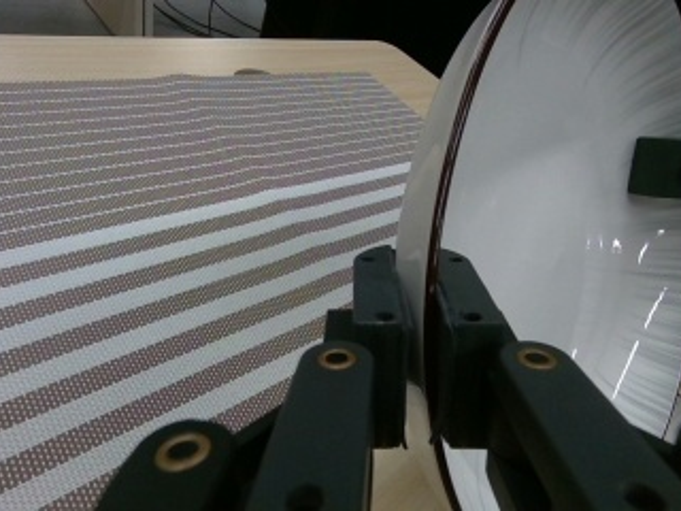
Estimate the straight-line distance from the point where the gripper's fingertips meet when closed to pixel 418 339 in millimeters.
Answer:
27

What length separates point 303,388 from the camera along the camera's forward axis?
6.5 centimetres

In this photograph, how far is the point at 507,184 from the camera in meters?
0.15

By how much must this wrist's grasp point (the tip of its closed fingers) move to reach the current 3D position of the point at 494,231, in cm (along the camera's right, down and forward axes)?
(3.6, -1.6, 4.5)

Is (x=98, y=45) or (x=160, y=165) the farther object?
(x=98, y=45)

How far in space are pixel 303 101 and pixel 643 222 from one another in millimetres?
317

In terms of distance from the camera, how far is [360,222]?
329 millimetres

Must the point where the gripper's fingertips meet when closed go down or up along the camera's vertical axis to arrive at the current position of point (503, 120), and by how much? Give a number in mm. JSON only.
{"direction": "up", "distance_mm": 47}

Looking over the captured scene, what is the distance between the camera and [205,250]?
27.1 centimetres

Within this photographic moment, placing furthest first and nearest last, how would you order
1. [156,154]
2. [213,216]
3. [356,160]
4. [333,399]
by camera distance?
[356,160] → [156,154] → [213,216] → [333,399]

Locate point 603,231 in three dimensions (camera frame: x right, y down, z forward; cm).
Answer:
(11.1, -1.0, 18.7)

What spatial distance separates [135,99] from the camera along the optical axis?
35.5cm

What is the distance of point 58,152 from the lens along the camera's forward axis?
0.29 metres

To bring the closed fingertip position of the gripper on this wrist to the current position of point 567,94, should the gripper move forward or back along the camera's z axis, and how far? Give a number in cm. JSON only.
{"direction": "forward", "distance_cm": 3.9}

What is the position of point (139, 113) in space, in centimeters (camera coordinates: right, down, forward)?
(-14.5, -10.2, 34.4)

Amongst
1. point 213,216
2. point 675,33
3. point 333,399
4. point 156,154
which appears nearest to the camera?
point 333,399

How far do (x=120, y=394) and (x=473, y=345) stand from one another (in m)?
0.18

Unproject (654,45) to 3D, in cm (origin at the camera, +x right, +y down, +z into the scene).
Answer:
(11.2, -7.5, 15.6)

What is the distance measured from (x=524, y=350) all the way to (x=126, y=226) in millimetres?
248

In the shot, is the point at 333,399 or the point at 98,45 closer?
the point at 333,399

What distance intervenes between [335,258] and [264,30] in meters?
1.68

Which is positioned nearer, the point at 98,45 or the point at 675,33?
the point at 675,33

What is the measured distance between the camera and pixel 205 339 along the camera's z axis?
231 mm

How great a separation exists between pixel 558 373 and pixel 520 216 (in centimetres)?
10.7

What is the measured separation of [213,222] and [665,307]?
243 mm

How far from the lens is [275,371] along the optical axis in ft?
0.75

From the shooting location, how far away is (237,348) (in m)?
0.23
